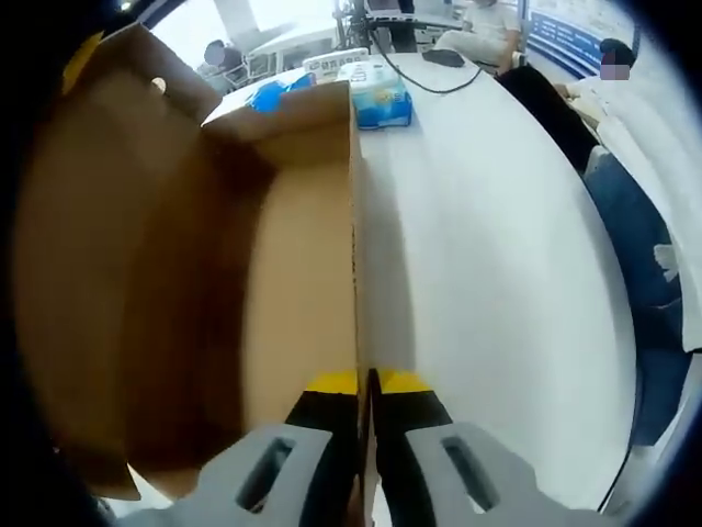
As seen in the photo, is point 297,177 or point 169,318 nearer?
point 169,318

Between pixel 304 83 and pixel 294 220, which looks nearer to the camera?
pixel 294 220

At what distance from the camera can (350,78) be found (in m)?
0.207

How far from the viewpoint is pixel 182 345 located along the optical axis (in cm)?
13.3

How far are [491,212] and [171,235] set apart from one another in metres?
0.268

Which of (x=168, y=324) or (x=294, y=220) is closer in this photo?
(x=168, y=324)

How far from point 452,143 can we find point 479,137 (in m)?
0.043

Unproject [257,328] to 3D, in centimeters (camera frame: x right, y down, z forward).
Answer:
(-7.9, 4.7, 15.4)

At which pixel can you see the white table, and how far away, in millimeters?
(494,253), 162 millimeters

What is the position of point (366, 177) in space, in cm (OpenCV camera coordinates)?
(0.4, -8.4, 21.0)

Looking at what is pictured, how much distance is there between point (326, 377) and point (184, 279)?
14.4 cm

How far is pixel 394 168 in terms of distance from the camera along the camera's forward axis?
21.0 centimetres

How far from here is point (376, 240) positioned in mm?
179

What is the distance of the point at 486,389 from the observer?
0.404ft

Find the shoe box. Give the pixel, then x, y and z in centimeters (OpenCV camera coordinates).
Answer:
(296, 275), at (-5.0, 0.7, 16.8)

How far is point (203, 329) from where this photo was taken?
0.157 m

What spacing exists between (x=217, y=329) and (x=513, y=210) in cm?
27.9

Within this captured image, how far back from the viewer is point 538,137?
0.218m

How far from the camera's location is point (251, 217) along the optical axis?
0.198m

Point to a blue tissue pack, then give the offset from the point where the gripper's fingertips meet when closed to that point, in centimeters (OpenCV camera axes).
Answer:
(378,97), offset (2.0, -23.4, 7.9)
